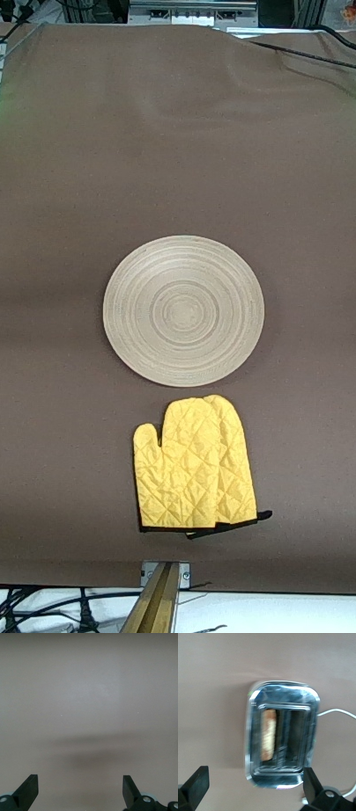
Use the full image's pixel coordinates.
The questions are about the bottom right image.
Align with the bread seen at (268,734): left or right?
The bread seen at (268,734)? right.
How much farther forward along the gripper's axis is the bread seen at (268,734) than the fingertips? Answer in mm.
Around 189 mm forward.
